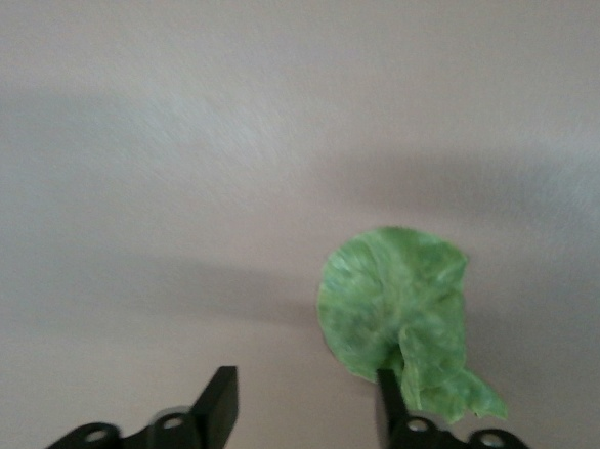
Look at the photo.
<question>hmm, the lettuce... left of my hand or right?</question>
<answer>right</answer>
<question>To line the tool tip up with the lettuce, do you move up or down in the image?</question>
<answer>up</answer>
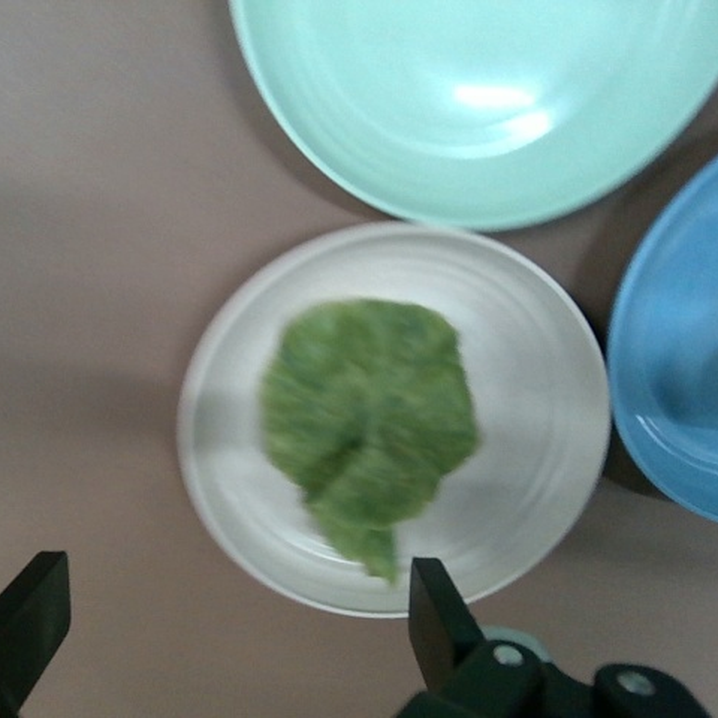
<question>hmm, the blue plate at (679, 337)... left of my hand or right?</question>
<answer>right</answer>
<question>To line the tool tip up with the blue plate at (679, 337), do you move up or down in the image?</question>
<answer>up</answer>
